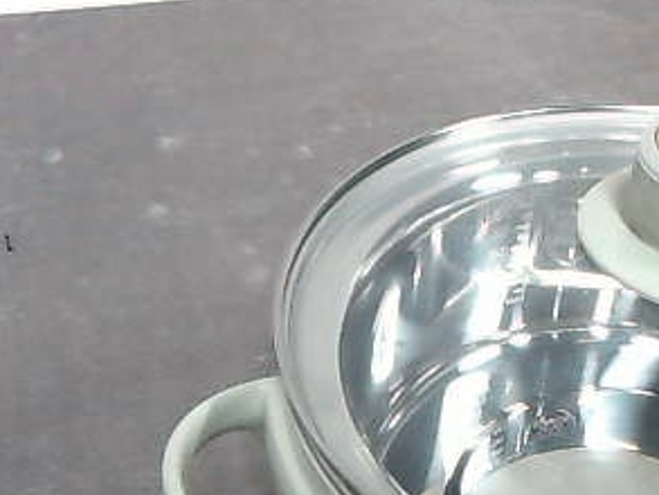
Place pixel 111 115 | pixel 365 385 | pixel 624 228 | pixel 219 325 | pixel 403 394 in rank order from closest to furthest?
pixel 624 228, pixel 365 385, pixel 403 394, pixel 219 325, pixel 111 115

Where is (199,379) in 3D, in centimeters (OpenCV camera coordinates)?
(-5.9, 6.0, 46.9)

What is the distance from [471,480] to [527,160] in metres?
0.126

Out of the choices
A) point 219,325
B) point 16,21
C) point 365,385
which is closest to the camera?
point 365,385

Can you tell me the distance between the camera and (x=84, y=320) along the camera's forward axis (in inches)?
19.79

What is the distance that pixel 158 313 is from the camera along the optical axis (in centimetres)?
50.6

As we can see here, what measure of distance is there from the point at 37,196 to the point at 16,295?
0.086 metres

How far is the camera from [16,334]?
1.627 ft

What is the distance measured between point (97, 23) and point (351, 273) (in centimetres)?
48.8

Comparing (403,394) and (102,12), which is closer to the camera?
(403,394)

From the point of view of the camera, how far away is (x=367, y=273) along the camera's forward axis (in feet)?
1.081

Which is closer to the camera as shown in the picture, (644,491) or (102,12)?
(644,491)

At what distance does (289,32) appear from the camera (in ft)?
2.448

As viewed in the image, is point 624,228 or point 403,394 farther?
point 403,394

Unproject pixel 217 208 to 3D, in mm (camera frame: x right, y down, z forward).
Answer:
(-61, -21, 577)

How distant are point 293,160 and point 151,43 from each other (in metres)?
0.174

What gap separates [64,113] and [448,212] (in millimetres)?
372

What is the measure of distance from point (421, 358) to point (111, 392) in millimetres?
170

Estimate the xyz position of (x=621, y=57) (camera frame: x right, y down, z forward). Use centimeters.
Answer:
(20.4, -13.3, 71.4)

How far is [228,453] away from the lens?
431mm

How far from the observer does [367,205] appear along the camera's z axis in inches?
13.23

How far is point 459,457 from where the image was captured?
1.267 ft

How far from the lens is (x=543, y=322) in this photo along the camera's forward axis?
37.6 centimetres
